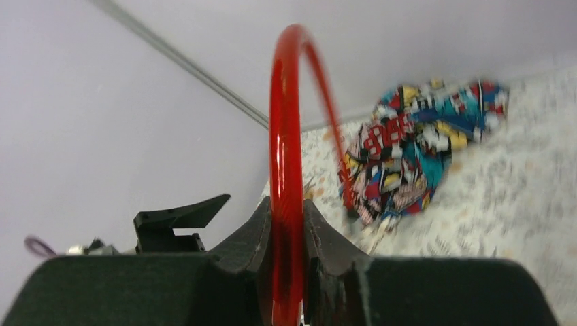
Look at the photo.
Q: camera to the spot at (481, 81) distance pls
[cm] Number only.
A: 63.9
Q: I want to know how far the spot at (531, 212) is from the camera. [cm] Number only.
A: 46.4
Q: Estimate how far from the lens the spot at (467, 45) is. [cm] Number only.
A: 58.3
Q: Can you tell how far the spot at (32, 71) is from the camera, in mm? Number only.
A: 700
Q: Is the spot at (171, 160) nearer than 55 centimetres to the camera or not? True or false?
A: False.
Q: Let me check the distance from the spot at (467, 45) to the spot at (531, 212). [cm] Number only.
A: 34.1
